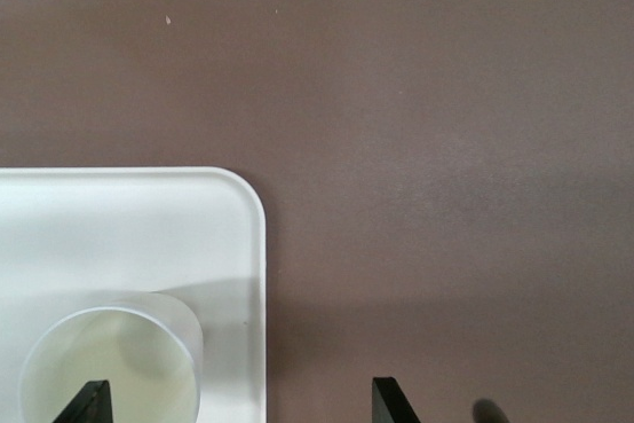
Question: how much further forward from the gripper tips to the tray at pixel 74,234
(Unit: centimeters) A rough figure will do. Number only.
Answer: 11

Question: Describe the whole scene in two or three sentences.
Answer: A white tray with rounded corners sits at the left on a plain brown surface, with a pale, round, cup-like container on it. Dark gripper tips show along the bottom edge, and most of the brown surface is bare.

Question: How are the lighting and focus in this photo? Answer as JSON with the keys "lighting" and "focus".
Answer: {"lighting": "soft and somewhat dim, with gentle shadows on the tray and the brown surface", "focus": "fairly clear overall, with slight softness"}

